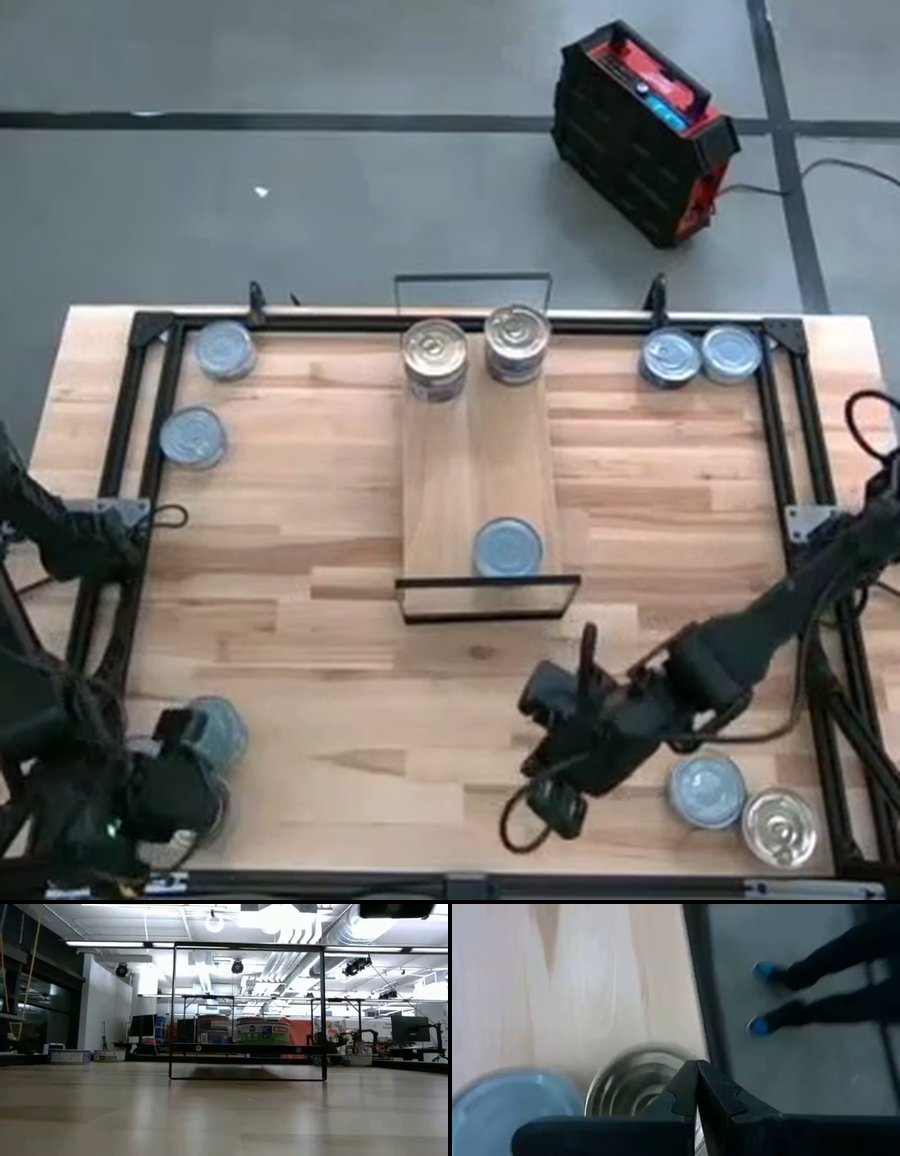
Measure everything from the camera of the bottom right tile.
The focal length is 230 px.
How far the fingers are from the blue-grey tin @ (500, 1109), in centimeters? 12.3 cm.
